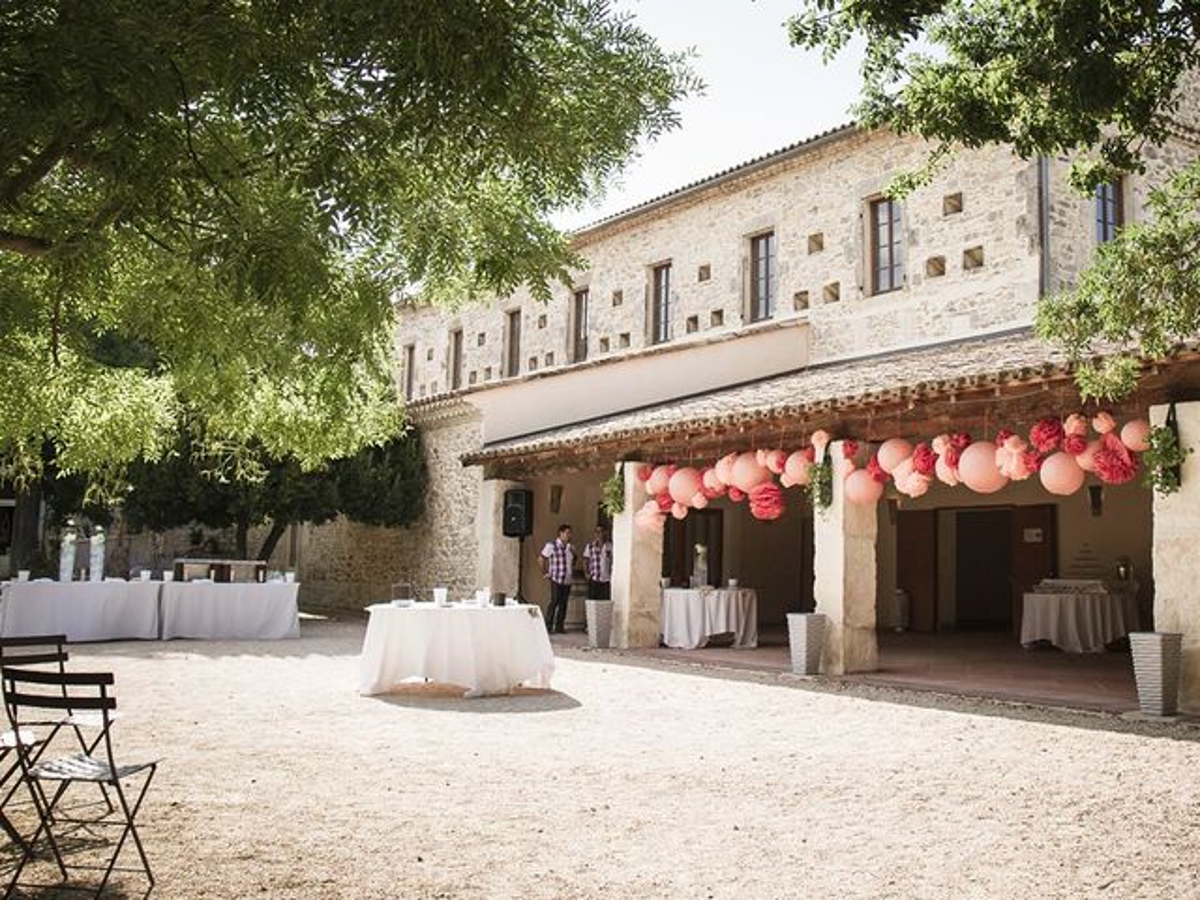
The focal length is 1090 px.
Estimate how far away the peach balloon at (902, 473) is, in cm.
927.3
